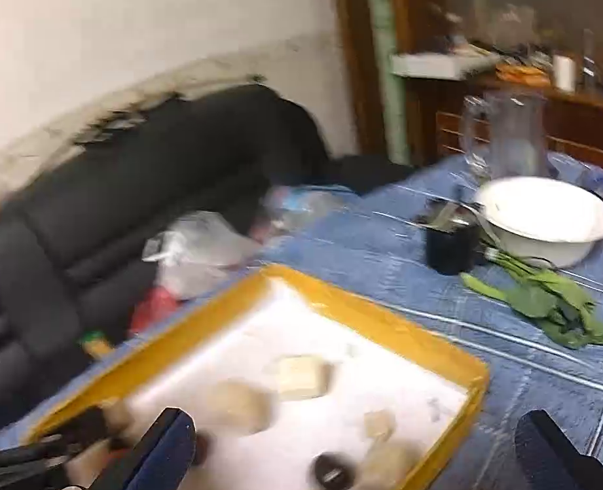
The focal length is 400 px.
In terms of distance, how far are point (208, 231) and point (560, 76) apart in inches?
33.71

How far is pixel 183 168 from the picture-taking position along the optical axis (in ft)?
3.44

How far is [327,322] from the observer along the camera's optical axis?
344 millimetres

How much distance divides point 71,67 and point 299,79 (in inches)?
32.33

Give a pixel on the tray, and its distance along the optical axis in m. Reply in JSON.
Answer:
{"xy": [406, 338], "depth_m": 0.274}

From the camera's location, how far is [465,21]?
104.6cm

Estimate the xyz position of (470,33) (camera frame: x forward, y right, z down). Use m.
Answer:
(1.050, 0.494, -0.677)

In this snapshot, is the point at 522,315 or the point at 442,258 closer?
the point at 522,315

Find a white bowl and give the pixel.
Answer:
(547,227)

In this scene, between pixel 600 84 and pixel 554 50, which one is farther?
pixel 554 50

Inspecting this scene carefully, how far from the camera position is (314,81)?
147.7 cm

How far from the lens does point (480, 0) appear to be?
3.193ft

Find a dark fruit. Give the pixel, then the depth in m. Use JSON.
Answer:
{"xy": [332, 472], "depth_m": 0.214}

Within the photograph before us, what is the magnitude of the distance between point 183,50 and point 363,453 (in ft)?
4.22

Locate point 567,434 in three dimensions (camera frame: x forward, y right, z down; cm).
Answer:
(20.5, 17.7, 12.4)

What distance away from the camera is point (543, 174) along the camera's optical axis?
1.426 feet

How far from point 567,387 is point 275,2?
1.49 meters

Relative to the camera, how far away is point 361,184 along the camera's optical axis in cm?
113.8

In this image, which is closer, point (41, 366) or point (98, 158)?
point (41, 366)

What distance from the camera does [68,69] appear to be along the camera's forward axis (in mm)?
970
